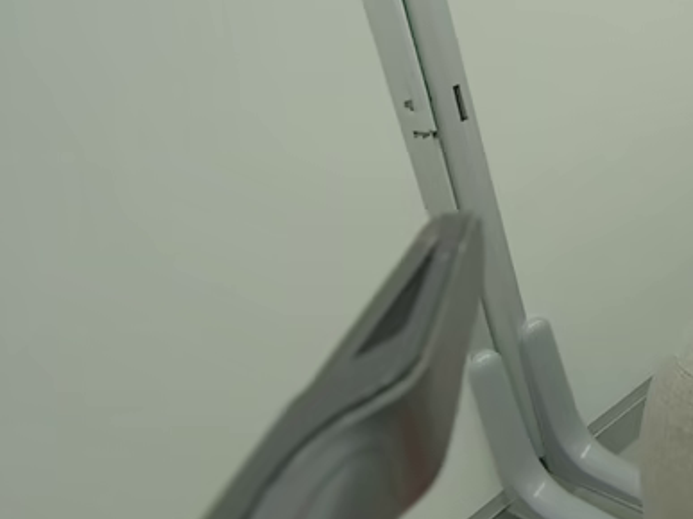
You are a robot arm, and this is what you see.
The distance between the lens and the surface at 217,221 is 74.9 centimetres.
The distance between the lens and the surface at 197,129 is 72.9 centimetres.
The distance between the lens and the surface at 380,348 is 8.9 centimetres.
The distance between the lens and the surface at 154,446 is 75.4 centimetres.
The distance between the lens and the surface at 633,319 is 99.6 centimetres.
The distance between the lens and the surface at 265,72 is 74.8 centimetres.
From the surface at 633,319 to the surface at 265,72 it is 51.2 centimetres.
